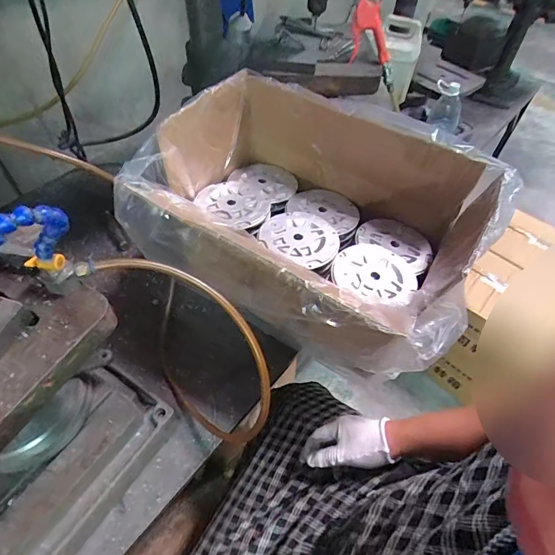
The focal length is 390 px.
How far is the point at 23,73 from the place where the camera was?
39.64 inches

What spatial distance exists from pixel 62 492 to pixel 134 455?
0.10 m

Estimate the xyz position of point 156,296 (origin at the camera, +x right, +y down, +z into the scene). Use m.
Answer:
(-0.252, 0.039, 0.821)

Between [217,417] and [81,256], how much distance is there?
0.46m

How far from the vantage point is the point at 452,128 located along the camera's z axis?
1.37 metres

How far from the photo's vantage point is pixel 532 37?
2.11 metres

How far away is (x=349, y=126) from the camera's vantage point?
64.8 centimetres

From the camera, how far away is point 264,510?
22.55 inches

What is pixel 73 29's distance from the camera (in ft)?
3.27

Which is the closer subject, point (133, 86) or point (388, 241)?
point (388, 241)

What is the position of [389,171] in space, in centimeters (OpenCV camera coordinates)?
(19.6, -18.5, 68.5)

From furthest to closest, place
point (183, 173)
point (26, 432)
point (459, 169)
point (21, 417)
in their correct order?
point (183, 173) > point (459, 169) > point (26, 432) > point (21, 417)

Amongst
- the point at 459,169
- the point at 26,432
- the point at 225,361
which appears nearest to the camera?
the point at 26,432

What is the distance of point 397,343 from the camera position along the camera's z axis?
444 mm

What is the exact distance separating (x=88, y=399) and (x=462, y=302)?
0.55 metres

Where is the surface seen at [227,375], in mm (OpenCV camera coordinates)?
(-94, 183, 737)

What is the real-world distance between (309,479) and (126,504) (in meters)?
0.28

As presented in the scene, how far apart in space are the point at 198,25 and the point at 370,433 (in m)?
0.84

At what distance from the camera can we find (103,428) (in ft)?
1.90

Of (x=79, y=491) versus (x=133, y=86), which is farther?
(x=133, y=86)

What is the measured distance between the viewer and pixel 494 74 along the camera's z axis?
147.0 cm

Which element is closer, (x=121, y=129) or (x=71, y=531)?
(x=71, y=531)

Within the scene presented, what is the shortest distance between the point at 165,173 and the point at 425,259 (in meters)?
0.46
